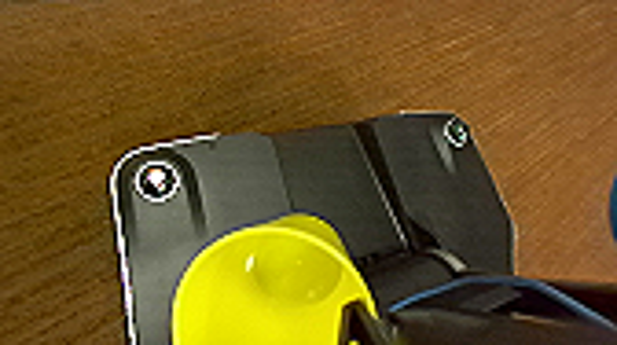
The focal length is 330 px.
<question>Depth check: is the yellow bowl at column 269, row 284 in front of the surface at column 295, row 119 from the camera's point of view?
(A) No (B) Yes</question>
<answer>(B)</answer>
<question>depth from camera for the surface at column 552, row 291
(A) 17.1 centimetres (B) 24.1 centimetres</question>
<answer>(B)</answer>
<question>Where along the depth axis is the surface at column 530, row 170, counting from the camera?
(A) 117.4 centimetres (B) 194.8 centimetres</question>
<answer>(A)</answer>
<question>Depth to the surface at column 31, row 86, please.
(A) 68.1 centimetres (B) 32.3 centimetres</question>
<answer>(A)</answer>
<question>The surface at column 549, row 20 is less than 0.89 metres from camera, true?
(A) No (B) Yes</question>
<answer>(A)</answer>
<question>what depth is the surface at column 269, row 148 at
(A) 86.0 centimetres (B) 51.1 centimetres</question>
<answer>(B)</answer>
